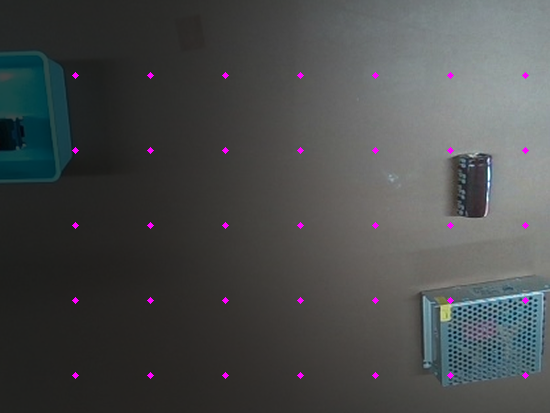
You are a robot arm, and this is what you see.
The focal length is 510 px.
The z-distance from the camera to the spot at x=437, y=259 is 22.4 inches.
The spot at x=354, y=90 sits 20.2 inches from the camera.
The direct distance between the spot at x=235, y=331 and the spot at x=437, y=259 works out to 9.2 inches.
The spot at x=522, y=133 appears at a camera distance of 21.5 inches.
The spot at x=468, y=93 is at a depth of 20.8 inches.
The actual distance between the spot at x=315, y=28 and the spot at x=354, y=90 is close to 2.7 inches.
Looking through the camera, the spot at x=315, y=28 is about 19.5 inches away.
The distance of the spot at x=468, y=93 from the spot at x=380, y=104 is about 3.5 inches.
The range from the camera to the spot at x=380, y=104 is 20.5 inches.
